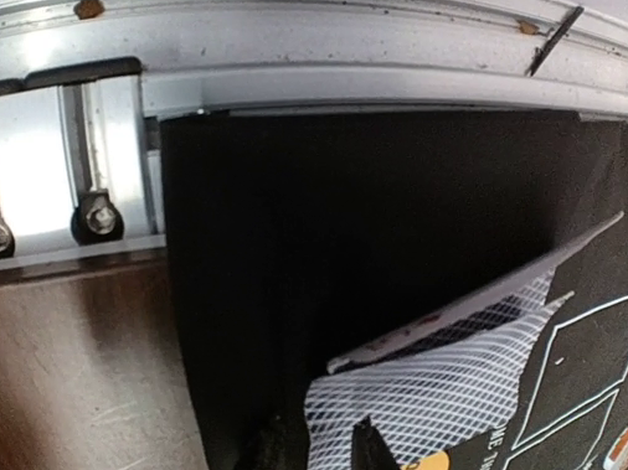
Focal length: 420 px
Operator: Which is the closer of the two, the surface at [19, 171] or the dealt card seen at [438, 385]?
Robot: The surface at [19, 171] sits closer.
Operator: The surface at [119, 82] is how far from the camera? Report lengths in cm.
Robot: That's 8.4 cm.
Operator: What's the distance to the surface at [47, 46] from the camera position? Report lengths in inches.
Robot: Estimated at 3.9 in.
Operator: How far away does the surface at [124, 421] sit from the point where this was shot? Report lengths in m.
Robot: Looks like 0.092 m.
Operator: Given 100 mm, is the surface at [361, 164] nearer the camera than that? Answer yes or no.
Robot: yes
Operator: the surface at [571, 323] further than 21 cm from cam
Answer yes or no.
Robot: no
